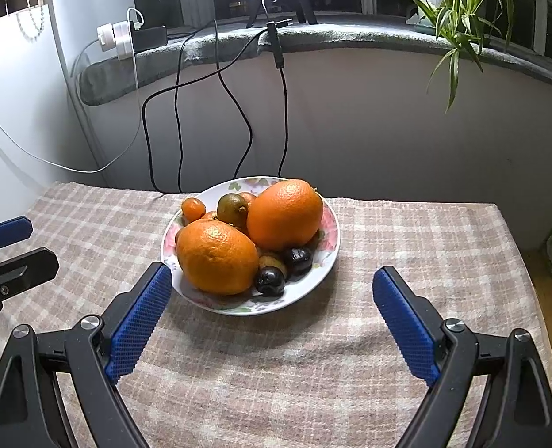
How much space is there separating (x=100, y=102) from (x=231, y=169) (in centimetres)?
32.0

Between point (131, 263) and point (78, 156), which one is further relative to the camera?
point (78, 156)

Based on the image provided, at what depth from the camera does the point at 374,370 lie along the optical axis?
7.32 inches

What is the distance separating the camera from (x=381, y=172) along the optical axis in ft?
1.45

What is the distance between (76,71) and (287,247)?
1.994 ft

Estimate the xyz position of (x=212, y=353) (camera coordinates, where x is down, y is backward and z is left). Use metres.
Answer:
(0.112, -0.211, 0.053)

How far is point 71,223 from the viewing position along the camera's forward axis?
342mm

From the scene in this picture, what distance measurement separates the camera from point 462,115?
33.3 centimetres

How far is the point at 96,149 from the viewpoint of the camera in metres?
0.54

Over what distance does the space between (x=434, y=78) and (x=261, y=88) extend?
26.9 centimetres

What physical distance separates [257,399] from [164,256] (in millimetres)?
156

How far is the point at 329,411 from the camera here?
0.17m

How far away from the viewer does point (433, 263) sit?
24.8 centimetres

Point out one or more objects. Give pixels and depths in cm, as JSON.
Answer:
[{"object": "floral plate", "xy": [321, 267], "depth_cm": 23.2}, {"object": "greenish citrus", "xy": [233, 208], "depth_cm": 25.4}, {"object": "large orange", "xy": [217, 259], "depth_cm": 19.8}, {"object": "checked beige cloth", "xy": [268, 377], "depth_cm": 19.3}, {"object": "spider plant", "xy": [458, 2], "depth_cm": 16.8}]

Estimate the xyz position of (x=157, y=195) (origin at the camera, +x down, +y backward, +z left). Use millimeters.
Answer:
(-40, -380, 178)

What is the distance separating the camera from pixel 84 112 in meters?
0.47

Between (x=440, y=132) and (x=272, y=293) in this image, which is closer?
(x=272, y=293)

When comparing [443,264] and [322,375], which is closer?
[322,375]
